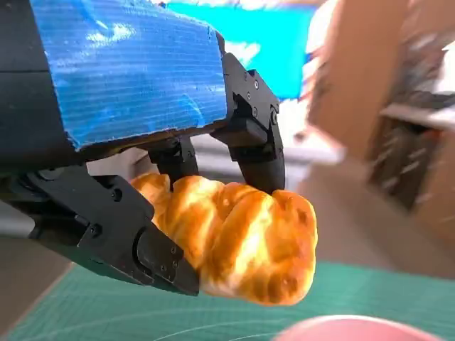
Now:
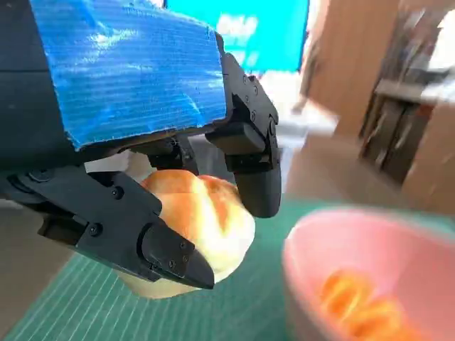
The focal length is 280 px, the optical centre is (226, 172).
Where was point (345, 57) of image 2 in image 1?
[351, 80]
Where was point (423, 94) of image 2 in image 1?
[431, 118]
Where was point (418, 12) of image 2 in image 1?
[426, 35]
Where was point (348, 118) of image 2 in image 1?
[355, 141]
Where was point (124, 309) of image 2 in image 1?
out of view
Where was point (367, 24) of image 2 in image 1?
[372, 48]
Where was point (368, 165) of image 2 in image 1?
[377, 191]
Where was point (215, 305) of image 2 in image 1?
out of view
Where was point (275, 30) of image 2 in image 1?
[277, 56]
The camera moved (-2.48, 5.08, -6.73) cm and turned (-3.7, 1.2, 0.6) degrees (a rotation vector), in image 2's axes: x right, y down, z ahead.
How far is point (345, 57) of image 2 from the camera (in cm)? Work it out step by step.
Match in image 1: (351, 80)
Lens distortion: small
Without the rotation = (351, 80) rotated by (3.7, -1.2, -0.6) degrees = (346, 59)
Parallax in y = 59 − 57 = 2 px, too small to triangulate
Estimated depth ≈ 330.5 cm
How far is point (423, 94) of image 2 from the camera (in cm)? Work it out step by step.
Match in image 1: (431, 118)
Lens distortion: small
Without the rotation = (431, 118) rotated by (3.7, -1.2, -0.6) degrees = (424, 98)
Parallax in y = 98 − 94 = 4 px, too small to triangulate
Estimated depth ≈ 236.0 cm
